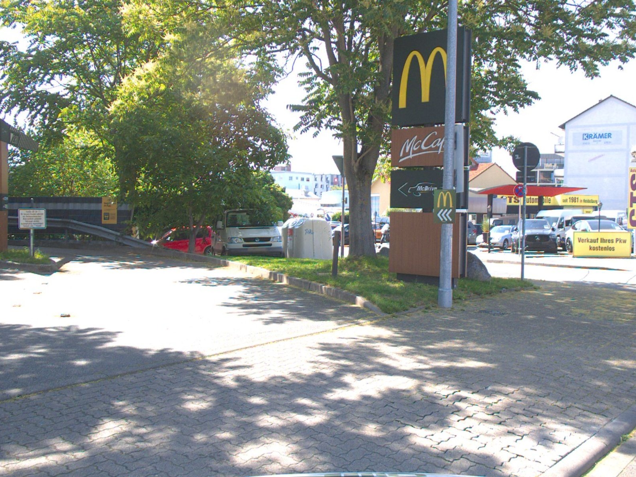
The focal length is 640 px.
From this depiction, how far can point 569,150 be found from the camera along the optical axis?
2967 inches

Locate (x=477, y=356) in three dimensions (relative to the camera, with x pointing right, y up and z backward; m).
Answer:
(1.66, -1.17, -6.64)

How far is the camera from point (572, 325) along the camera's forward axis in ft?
28.0

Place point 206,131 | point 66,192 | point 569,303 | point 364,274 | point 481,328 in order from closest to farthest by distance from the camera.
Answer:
point 481,328
point 569,303
point 364,274
point 206,131
point 66,192

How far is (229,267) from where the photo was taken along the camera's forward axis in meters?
15.2

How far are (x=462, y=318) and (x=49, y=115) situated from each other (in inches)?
726

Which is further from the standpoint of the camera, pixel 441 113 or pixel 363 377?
pixel 441 113

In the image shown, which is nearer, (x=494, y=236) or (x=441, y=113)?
(x=441, y=113)

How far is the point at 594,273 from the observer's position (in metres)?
19.6

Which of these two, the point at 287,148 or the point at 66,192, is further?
the point at 66,192

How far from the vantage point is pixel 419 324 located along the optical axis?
8.36 meters

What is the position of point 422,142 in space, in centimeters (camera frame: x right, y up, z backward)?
(188, 164, -1153)

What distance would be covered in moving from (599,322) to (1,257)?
512 inches

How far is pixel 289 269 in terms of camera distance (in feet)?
43.7

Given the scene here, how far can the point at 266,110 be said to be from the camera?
22.3 m

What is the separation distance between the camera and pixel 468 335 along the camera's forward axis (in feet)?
25.3

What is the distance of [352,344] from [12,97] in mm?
17938

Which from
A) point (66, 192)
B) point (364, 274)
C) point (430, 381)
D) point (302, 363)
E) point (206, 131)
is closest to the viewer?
point (430, 381)

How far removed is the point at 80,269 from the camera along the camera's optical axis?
49.0 feet

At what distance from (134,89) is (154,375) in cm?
1049

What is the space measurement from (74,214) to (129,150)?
14.7 feet

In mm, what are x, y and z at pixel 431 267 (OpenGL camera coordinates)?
(2030, -491, -11462)

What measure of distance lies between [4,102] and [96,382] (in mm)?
19824
